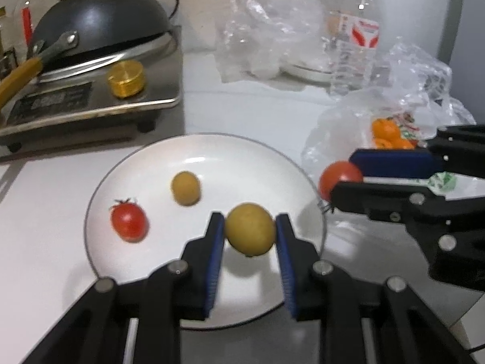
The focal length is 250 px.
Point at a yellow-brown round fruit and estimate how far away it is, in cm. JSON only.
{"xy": [250, 229], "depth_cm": 10.6}
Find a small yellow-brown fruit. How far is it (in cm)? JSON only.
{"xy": [185, 188], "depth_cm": 18.6}
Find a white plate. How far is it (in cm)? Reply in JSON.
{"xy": [292, 168], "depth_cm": 20.8}
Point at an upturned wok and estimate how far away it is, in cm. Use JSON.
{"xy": [102, 22], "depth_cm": 27.8}
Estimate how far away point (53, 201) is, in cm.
19.0
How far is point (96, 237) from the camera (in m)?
0.143
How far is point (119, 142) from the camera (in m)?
0.271
